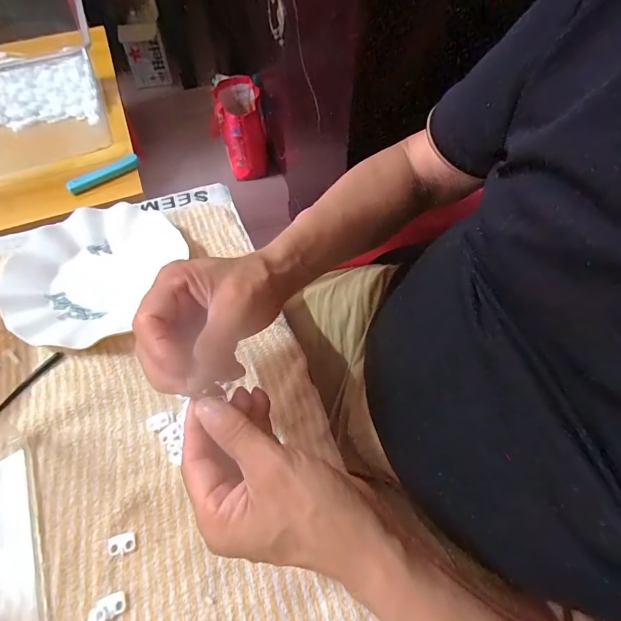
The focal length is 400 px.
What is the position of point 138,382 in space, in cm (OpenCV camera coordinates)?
(-15.6, 6.5, 35.8)

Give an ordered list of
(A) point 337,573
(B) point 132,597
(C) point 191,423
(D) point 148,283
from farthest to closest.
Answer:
(D) point 148,283 > (B) point 132,597 > (C) point 191,423 > (A) point 337,573

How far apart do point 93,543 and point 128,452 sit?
65 millimetres

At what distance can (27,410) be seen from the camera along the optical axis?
34.2 centimetres

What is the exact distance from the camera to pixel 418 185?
405 millimetres

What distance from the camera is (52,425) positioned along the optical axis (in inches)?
13.24

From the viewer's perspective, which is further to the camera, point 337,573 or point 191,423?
point 191,423

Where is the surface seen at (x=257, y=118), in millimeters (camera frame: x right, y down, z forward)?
(-154, -554, 1130)

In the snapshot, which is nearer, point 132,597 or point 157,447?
point 132,597

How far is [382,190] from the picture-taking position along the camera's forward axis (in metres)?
0.39

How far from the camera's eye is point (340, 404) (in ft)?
1.49

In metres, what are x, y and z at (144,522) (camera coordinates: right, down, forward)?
(-0.125, 0.158, 0.298)

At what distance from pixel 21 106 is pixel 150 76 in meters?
1.28

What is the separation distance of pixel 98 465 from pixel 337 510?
0.22 m

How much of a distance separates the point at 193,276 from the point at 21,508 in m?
0.23

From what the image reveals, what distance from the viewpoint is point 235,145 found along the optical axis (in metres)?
1.19

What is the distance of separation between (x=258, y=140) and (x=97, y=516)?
1118 mm

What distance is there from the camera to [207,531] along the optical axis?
0.713ft

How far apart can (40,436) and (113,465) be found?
7.3cm

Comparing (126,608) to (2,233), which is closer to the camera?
(126,608)

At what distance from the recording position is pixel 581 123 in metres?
0.34

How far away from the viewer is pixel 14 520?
0.29 m

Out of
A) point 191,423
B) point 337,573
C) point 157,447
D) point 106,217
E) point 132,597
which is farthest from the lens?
point 106,217
